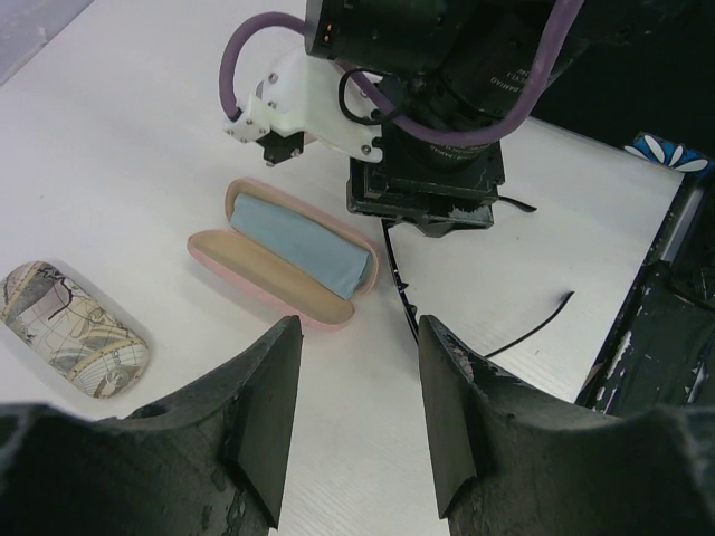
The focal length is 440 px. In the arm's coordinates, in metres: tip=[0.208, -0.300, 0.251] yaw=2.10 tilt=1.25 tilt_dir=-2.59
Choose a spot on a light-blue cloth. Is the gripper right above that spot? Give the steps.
Light-blue cloth: at (294, 237)
Spot straight below the gripper: (380, 391)
Gap right in the image ~ -0.073 m
Gap up in the image ~ 0.132 m
Image right, in the arm's axes = (cos(yaw), sin(yaw)) = (cos(2.10), sin(2.10)) = (-0.505, 0.863)
Image up, in the arm's axes = (-sin(yaw), cos(yaw)) = (-0.863, -0.505)
Move = gap right * image right + gap up * image up = -0.073 * (-0.505, 0.863) + 0.132 * (-0.863, -0.505) = (-0.077, -0.130) m
New position = tip + move = (0.208, -0.300) + (-0.077, -0.130) = (0.131, -0.430) m
Length of the move = sqrt((-0.077)**2 + (-0.130)**2) = 0.151 m
Lined up (within 0.02 m)? 0.151 >= 0.02, so no
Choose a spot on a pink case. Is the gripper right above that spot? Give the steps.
Pink case: at (229, 254)
Spot straight below the gripper: (380, 391)
Gap right in the image ~ -0.137 m
Gap up in the image ~ 0.123 m
Image right, in the arm's axes = (cos(yaw), sin(yaw)) = (cos(2.10), sin(2.10)) = (-0.505, 0.863)
Image up, in the arm's axes = (-sin(yaw), cos(yaw)) = (-0.863, -0.505)
Move = gap right * image right + gap up * image up = -0.137 * (-0.505, 0.863) + 0.123 * (-0.863, -0.505) = (-0.037, -0.180) m
New position = tip + move = (0.208, -0.300) + (-0.037, -0.180) = (0.171, -0.480) m
Length of the move = sqrt((-0.037)**2 + (-0.180)**2) = 0.184 m
Lined up (within 0.02 m)? 0.184 >= 0.02, so no
